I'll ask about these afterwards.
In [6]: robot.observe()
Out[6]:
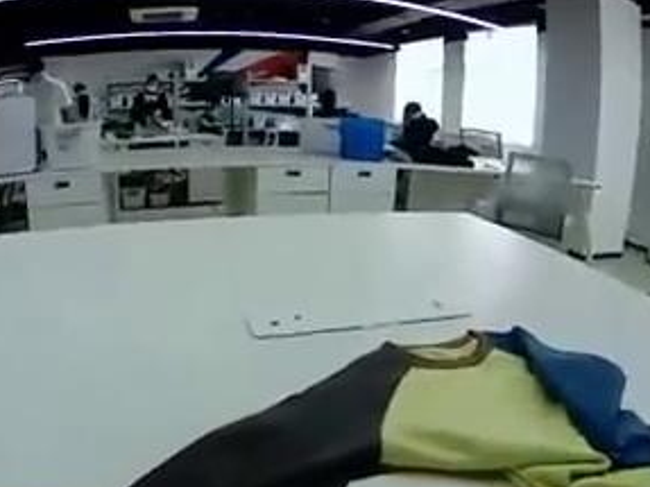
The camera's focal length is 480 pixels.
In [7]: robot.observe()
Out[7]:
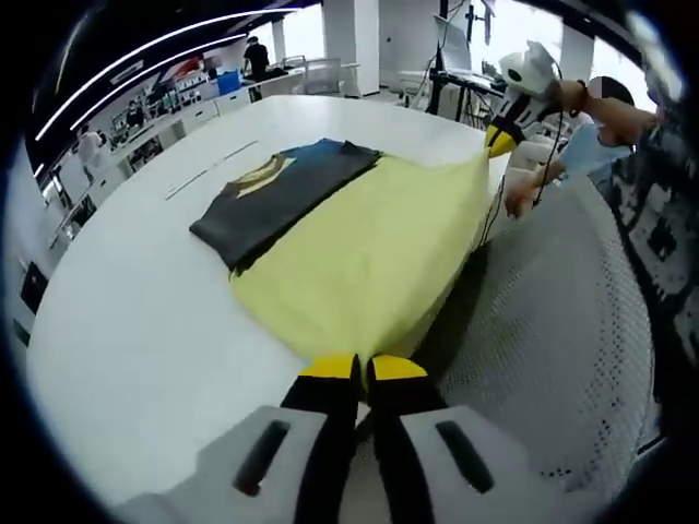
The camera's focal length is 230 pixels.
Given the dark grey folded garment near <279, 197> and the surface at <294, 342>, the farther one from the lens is the dark grey folded garment near <279, 197>.
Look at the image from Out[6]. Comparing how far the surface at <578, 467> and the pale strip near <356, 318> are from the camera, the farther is the pale strip near <356, 318>.
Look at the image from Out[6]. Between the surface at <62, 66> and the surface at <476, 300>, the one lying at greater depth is the surface at <62, 66>.
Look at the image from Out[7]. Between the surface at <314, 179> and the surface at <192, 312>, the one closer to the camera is the surface at <192, 312>.
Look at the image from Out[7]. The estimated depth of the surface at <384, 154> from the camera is 0.4 m.
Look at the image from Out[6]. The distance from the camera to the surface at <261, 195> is 2.4 m.
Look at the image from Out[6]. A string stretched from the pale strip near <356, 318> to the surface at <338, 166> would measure 2.0 m.
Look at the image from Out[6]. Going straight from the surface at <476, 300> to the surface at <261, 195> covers 1.9 m.
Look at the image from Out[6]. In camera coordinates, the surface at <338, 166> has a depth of 2.6 m.
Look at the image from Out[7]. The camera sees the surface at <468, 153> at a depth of 0.4 m.
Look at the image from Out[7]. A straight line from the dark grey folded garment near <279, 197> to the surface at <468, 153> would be 0.4 m long.
